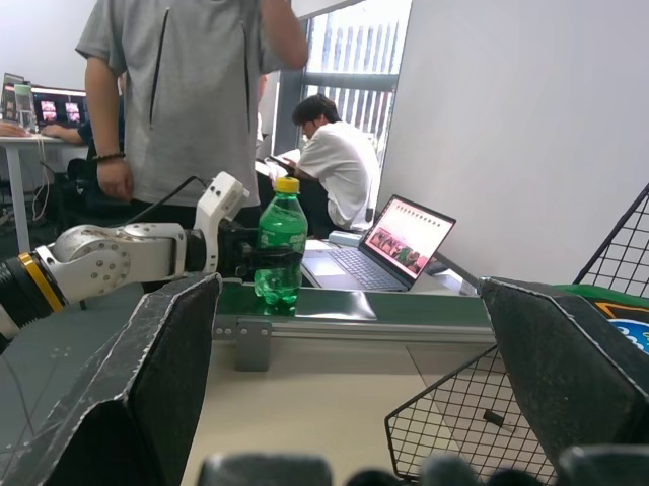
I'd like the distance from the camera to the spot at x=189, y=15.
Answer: Estimated at 922 millimetres.
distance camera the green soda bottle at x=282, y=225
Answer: It's about 478 millimetres away.
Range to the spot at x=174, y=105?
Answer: Close to 954 millimetres.
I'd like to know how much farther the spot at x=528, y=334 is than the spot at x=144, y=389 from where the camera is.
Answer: My estimate is 22 millimetres.
